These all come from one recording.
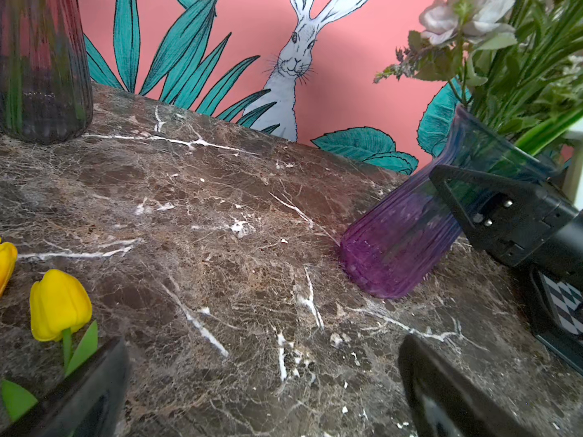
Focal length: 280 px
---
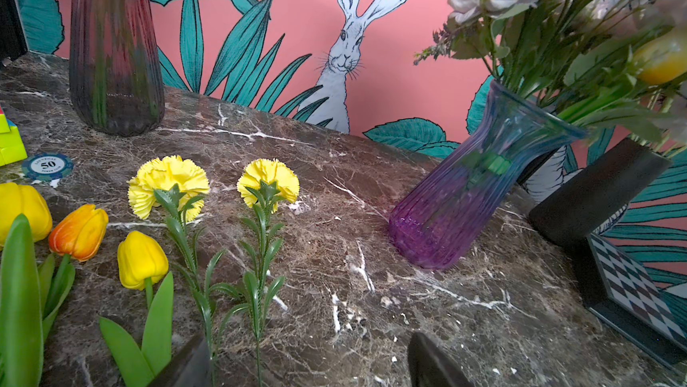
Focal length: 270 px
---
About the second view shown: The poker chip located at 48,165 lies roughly 13.1 inches from the fingertips.
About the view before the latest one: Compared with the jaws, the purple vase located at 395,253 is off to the right.
